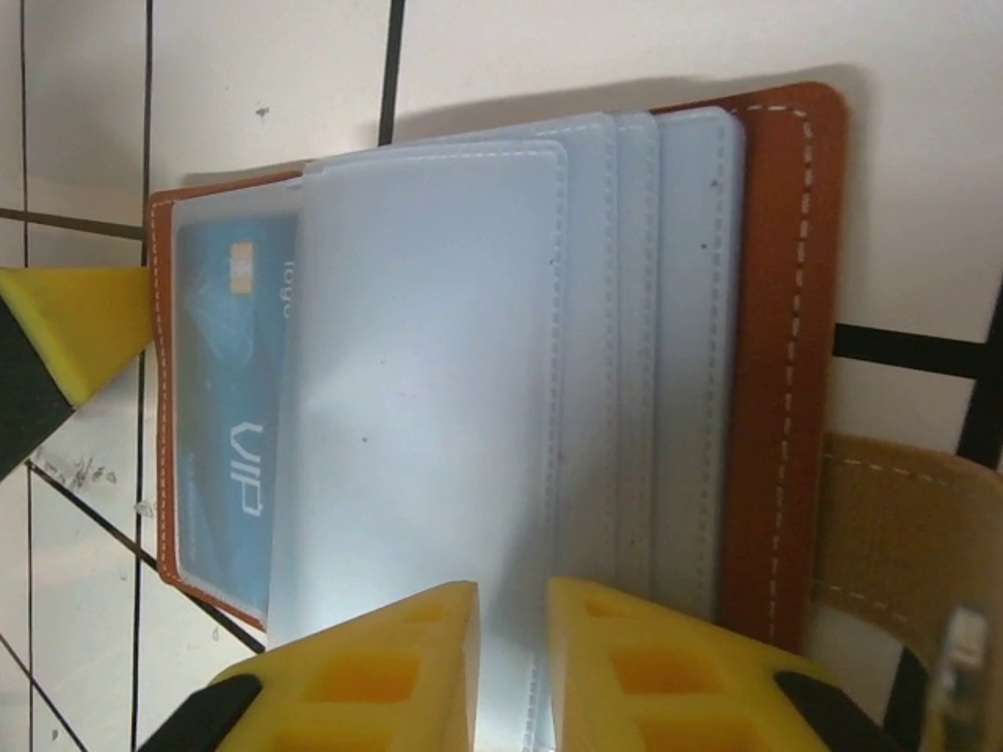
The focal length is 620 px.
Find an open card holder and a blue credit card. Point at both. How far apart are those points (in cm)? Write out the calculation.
Open card holder: pixel (792, 314), depth ≈ 7.4 cm
Blue credit card: pixel (232, 408), depth ≈ 13.5 cm
Difference in the image plane ≈ 9.5 cm
Depth difference = 13.5 − 7.4 = 6.1 cm
Straight-line distance = √(difference in the image plane² + depth difference²) = √(9.5² + 6.1²) = 11.3 cm
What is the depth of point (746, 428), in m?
0.076
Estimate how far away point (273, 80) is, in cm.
13.8
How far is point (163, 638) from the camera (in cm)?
19.2
